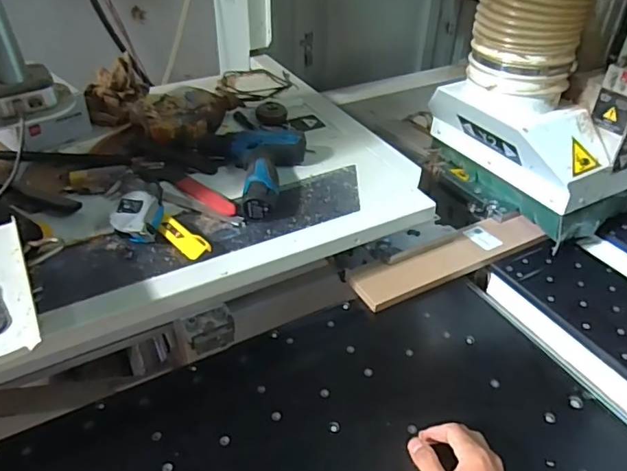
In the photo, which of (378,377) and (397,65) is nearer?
(378,377)

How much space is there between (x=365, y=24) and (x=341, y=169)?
3.194ft

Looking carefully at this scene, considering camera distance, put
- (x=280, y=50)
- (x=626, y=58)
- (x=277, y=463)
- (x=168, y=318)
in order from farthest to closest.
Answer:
(x=280, y=50)
(x=168, y=318)
(x=626, y=58)
(x=277, y=463)

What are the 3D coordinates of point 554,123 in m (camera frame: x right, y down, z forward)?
(0.377, -0.176, 0.800)

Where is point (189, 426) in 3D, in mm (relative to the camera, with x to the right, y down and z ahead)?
(-156, 239, 643)

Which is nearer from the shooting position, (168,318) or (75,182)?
(75,182)

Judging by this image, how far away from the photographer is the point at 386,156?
3.002 ft

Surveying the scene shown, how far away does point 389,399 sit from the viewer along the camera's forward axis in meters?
0.682

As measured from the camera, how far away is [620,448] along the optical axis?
63.9 centimetres

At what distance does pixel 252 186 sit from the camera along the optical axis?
739mm

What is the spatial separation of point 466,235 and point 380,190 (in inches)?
8.11

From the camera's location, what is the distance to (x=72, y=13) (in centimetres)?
194.8

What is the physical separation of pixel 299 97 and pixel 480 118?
39.2cm

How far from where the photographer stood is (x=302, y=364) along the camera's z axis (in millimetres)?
718

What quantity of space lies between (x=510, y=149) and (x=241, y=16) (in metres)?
0.733

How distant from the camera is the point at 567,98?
2.739 feet

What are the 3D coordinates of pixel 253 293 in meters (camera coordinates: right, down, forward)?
(-0.132, 0.127, 1.121)

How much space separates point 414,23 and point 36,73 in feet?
4.680

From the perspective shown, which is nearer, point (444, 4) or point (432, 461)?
point (432, 461)

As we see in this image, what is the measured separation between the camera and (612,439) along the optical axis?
0.651 metres

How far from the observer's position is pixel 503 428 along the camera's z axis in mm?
655

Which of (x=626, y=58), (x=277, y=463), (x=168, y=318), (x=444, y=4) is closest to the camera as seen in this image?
(x=277, y=463)

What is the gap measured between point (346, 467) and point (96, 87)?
0.758 meters
